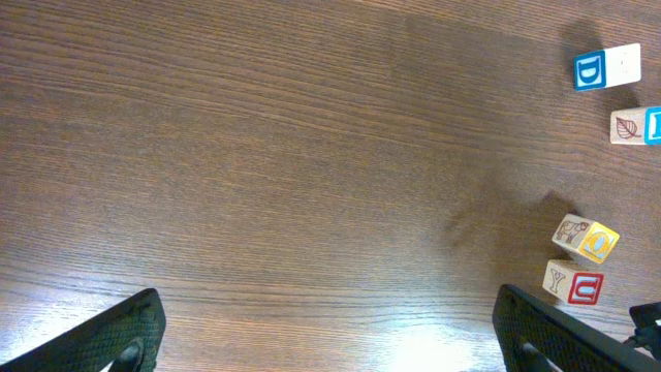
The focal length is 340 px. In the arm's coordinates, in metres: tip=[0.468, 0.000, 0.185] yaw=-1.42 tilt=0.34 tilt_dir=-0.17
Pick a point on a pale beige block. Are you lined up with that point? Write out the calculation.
Pale beige block: pixel (627, 119)
Going straight down, the gripper lands at: (305, 196)
Offset right in the image ≈ 0.280 m
Offset up in the image ≈ 0.069 m
Image right, in the arm's axes = (cos(yaw), sin(yaw)) = (cos(-1.42), sin(-1.42)) = (0.150, -0.989)
Image up, in the arm's axes = (-sin(yaw), cos(yaw)) = (0.989, 0.150)
Move = offset right · image right + offset up · image up = 0.280 · (0.150, -0.989) + 0.069 · (0.989, 0.150) = (0.110, -0.267) m
Goal = tip + move = (0.468, 0.000) + (0.110, -0.267) = (0.578, -0.267) m
Distance to move = √(0.110² + (-0.267)²) = 0.289 m
Lined up (within 0.02 m)? 0.289 ≥ 0.02, so no
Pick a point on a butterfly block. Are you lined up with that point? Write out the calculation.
Butterfly block: pixel (584, 237)
Going straight down, the gripper lands at: (305, 196)
Offset right in the image ≈ 0.241 m
Offset up in the image ≈ -0.034 m
Image right, in the arm's axes = (cos(yaw), sin(yaw)) = (cos(-1.42), sin(-1.42)) = (0.150, -0.989)
Image up, in the arm's axes = (-sin(yaw), cos(yaw)) = (0.989, 0.150)
Move = offset right · image right + offset up · image up = 0.241 · (0.150, -0.989) + (-0.034) · (0.989, 0.150) = (0.003, -0.243) m
Goal = tip + move = (0.468, 0.000) + (0.003, -0.243) = (0.471, -0.243) m
Distance to move = √(0.003² + (-0.243)²) = 0.243 m
Lined up (within 0.02 m)? 0.243 ≥ 0.02, so no
